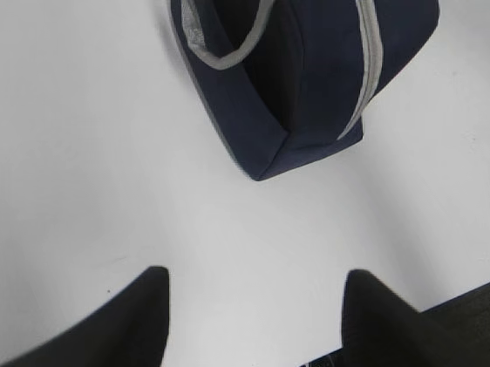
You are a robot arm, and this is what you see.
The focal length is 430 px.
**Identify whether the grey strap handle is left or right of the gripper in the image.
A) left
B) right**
A)

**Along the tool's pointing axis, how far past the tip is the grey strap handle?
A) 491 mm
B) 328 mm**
B)

